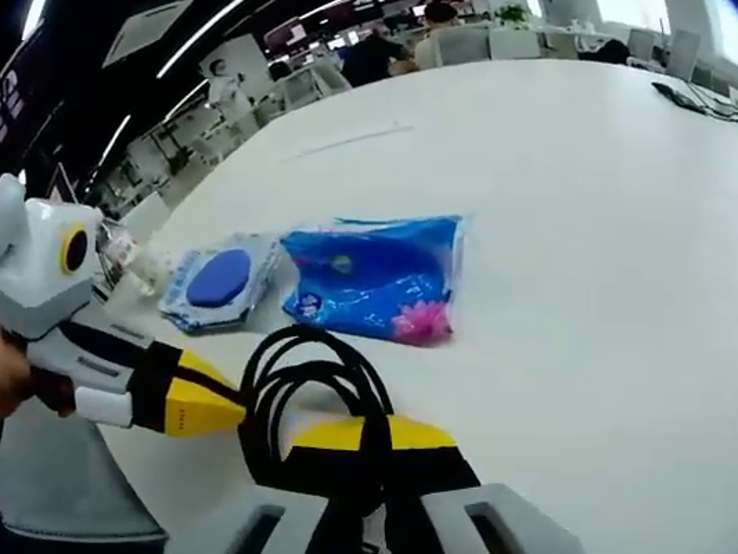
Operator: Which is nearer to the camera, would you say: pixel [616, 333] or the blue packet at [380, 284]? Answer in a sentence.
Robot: Comparing pixel [616, 333] and the blue packet at [380, 284], the smaller distance from the camera belongs to pixel [616, 333].
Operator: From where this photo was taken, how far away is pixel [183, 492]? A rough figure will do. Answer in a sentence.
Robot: In this image, the depth of pixel [183, 492] is roughly 14 centimeters.
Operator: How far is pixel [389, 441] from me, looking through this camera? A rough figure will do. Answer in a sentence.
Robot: The estimated depth of pixel [389, 441] from the camera is 8 centimeters.
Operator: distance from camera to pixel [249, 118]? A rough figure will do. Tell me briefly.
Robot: The z-distance from the camera to pixel [249, 118] is 277 centimeters.
